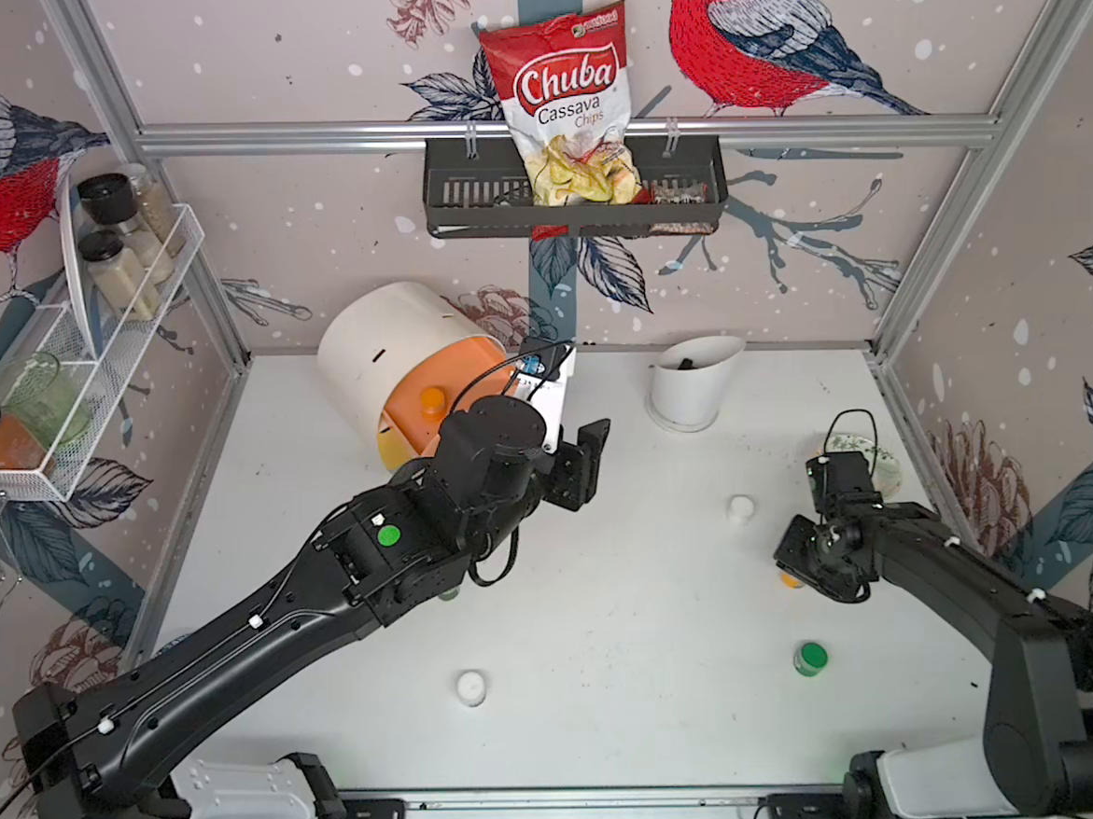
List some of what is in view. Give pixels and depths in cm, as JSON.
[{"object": "white ceramic utensil cup", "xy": [687, 379], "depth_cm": 105.4}, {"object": "green paint can", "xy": [811, 658], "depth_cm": 84.2}]
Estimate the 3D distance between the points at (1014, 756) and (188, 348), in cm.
115.2
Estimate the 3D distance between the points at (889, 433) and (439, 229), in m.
0.79
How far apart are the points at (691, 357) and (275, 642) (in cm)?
83.4
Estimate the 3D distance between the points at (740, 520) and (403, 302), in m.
0.58
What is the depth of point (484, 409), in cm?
47.7
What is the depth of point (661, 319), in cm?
123.3
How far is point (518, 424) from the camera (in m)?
0.47
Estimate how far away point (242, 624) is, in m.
0.42
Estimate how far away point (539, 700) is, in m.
0.84
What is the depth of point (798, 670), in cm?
86.0
